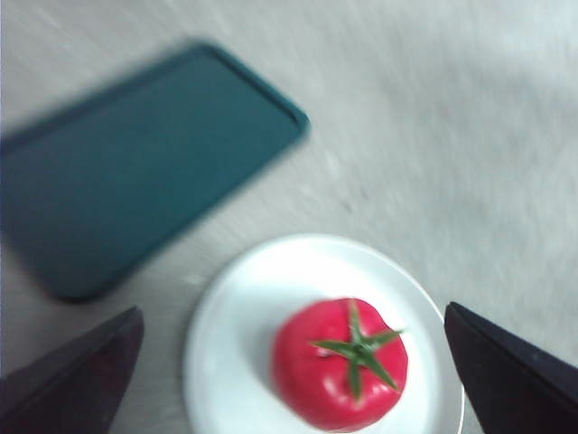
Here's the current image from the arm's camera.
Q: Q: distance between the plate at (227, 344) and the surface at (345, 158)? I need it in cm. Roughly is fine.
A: 21 cm
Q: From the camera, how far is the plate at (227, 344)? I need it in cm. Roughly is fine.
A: 28 cm
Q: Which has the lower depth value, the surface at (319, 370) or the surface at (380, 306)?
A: The surface at (319, 370)
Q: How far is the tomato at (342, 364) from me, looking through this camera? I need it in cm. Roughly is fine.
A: 23 cm
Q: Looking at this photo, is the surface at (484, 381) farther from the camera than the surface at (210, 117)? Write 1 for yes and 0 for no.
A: 0
